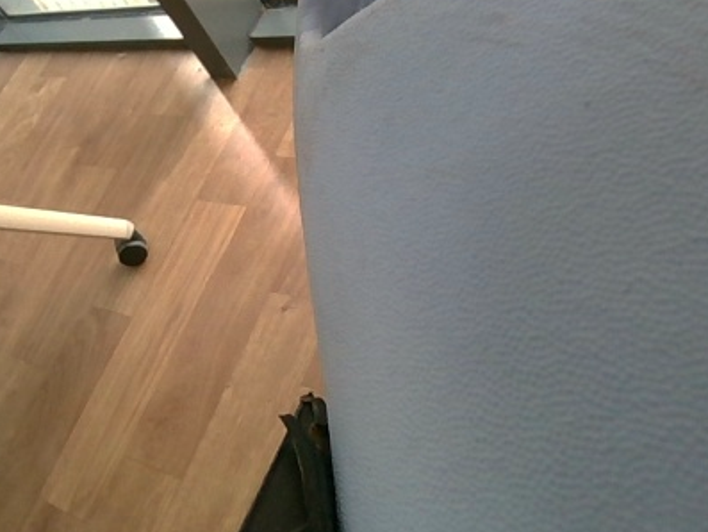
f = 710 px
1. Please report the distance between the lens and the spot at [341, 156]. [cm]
About 8.0 cm.
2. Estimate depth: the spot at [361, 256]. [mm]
About 75 mm.
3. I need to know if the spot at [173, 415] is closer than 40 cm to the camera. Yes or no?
No.
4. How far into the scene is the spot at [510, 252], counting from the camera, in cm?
About 6.8 cm.
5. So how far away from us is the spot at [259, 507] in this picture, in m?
About 0.069 m.
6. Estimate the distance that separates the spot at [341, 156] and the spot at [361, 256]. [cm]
About 1.2 cm.
